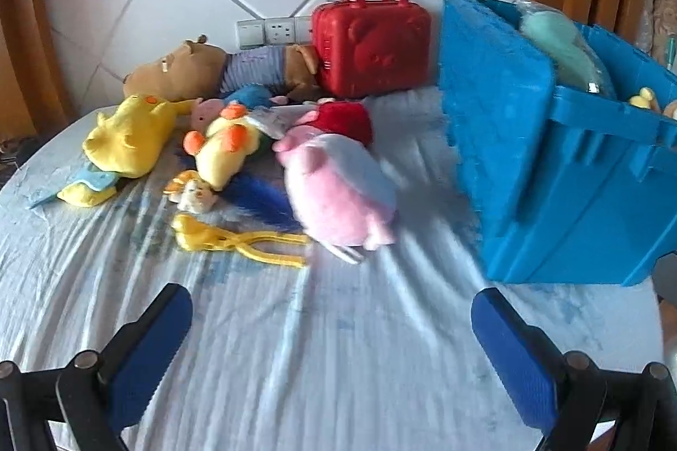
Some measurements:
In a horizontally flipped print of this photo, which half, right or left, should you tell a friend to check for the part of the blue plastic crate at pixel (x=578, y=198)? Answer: left
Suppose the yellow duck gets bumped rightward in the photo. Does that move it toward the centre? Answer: yes
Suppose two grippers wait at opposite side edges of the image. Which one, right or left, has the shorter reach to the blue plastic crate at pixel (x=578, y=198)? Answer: right
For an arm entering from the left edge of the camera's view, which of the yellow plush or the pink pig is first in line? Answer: the yellow plush
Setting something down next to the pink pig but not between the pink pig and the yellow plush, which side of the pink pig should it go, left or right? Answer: right
